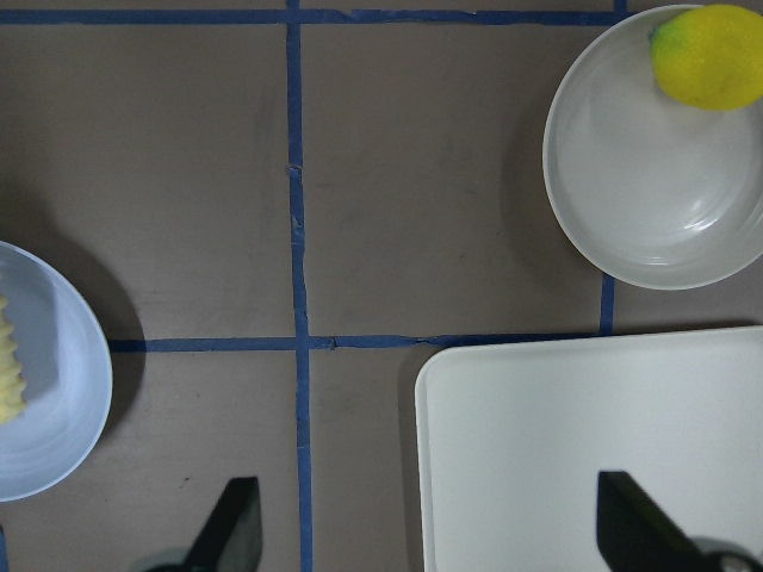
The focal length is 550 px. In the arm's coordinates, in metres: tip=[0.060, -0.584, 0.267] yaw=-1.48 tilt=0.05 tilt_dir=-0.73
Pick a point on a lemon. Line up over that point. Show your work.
Lemon: at (713, 54)
Spot straight below the gripper: (388, 333)
Error right in the image ≈ 0.211 m
Error up in the image ≈ 0.185 m
Image right, in the arm's axes = (cos(yaw), sin(yaw)) = (cos(-1.48), sin(-1.48)) = (0.091, -0.996)
Image up, in the arm's axes = (-sin(yaw), cos(yaw)) = (0.996, 0.091)
Move = error right × image right + error up × image up = 0.211 × (0.091, -0.996) + 0.185 × (0.996, 0.091) = (0.203, -0.193) m
Goal = tip + move = (0.060, -0.584) + (0.203, -0.193) = (0.263, -0.777) m
Distance to move = √(0.203² + (-0.193)²) = 0.280 m
Lined up already (within 0.02 m)? 0.280 ≥ 0.02, so no
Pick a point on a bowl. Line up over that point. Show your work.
Bowl: at (643, 180)
Spot straight below the gripper: (388, 333)
Error right in the image ≈ 0.196 m
Error up in the image ≈ 0.112 m
Image right, in the arm's axes = (cos(yaw), sin(yaw)) = (cos(-1.48), sin(-1.48)) = (0.091, -0.996)
Image up, in the arm's axes = (-sin(yaw), cos(yaw)) = (0.996, 0.091)
Move = error right × image right + error up × image up = 0.196 × (0.091, -0.996) + 0.112 × (0.996, 0.091) = (0.129, -0.185) m
Goal = tip + move = (0.060, -0.584) + (0.129, -0.185) = (0.189, -0.769) m
Distance to move = √(0.129² + (-0.185)²) = 0.226 m
Lined up already (within 0.02 m)? 0.226 ≥ 0.02, so no
